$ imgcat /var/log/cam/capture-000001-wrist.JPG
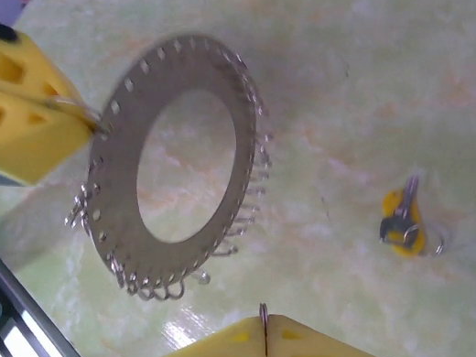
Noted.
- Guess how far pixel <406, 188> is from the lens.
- 24.8 centimeters
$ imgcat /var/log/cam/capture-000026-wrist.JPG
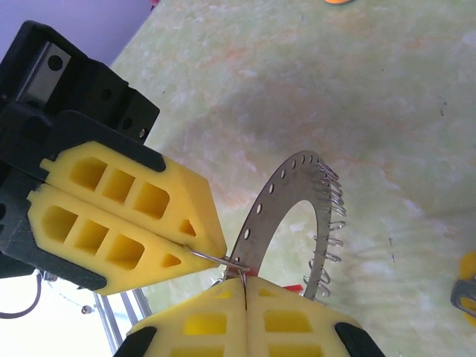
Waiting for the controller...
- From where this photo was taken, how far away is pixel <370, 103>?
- 26.3 centimeters
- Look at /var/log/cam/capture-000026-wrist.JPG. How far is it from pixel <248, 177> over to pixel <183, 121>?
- 13.9 centimeters
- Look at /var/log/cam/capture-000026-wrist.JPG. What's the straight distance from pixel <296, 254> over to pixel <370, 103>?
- 15.2 centimeters
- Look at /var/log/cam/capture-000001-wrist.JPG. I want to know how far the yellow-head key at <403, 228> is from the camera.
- 23.9 centimeters
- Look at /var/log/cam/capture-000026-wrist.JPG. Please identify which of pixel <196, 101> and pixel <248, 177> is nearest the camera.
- Pixel <248, 177>
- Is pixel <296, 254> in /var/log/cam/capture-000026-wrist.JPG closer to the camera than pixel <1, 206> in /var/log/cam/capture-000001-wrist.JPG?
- Yes
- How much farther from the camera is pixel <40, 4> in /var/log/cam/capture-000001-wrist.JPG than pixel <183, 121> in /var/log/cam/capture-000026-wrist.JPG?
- 14.9 centimeters
